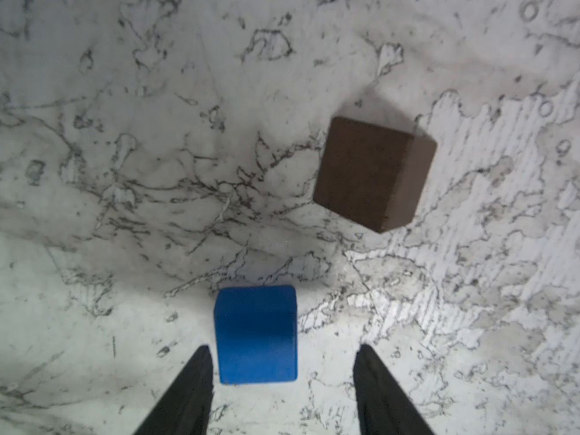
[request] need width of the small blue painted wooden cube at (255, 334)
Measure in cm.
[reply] 2.9 centimeters.
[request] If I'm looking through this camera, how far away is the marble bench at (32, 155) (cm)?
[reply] 10.0 centimeters.
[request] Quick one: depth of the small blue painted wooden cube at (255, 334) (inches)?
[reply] 4.1 inches.
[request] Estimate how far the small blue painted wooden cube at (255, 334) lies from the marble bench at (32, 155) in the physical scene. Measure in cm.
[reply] 9.6 centimeters.
